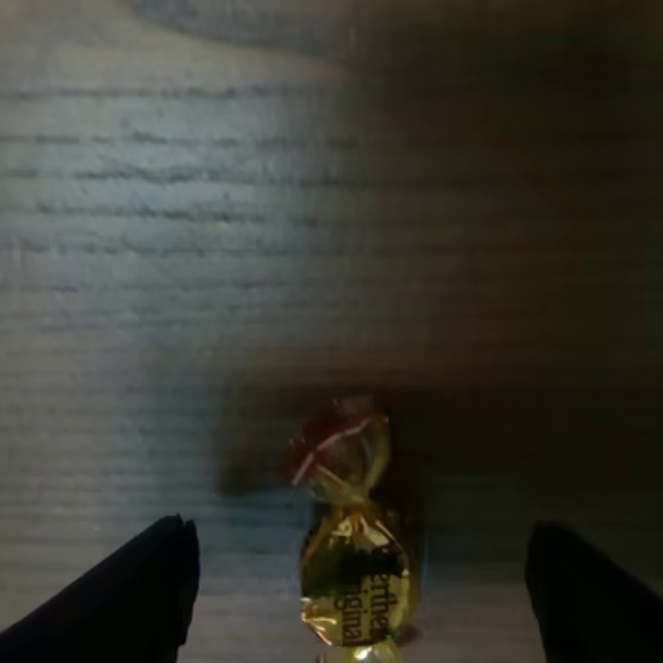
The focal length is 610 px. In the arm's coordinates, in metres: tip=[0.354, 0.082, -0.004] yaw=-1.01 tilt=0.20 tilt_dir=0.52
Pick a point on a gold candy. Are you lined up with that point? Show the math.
Gold candy: at (345, 551)
Going straight down, the gripper lands at: (372, 522)
Gap right in the image: about -0.004 m
Gap up in the image: about -0.005 m
Image right, in the arm's axes = (cos(yaw), sin(yaw)) = (cos(-1.01), sin(-1.01)) = (0.532, -0.847)
Image up, in the arm's axes = (-sin(yaw), cos(yaw)) = (0.847, 0.532)
Move = gap right * image right + gap up * image up = -0.004 * (0.532, -0.847) + (-0.005) * (0.847, 0.532) = (-0.006, 0.001) m
New position = tip + move = (0.354, 0.082) + (-0.006, 0.001) = (0.348, 0.083) m
Length of the move = sqrt((-0.006)^2 + 0.001^2) = 0.006 m
Lined up (within 0.02 m)? 0.006 < 0.02, so yes
